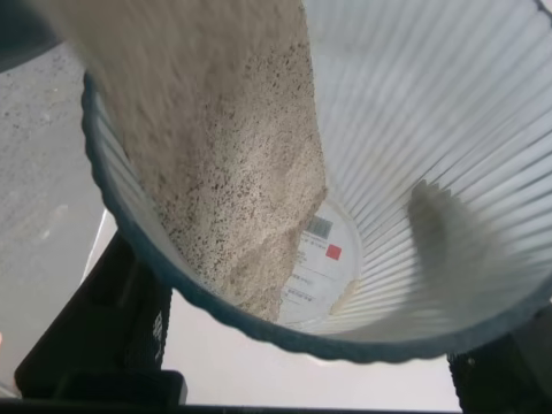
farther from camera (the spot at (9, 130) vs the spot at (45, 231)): The spot at (45, 231).
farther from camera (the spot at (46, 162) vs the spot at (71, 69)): The spot at (46, 162).
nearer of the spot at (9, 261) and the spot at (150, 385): The spot at (150, 385).
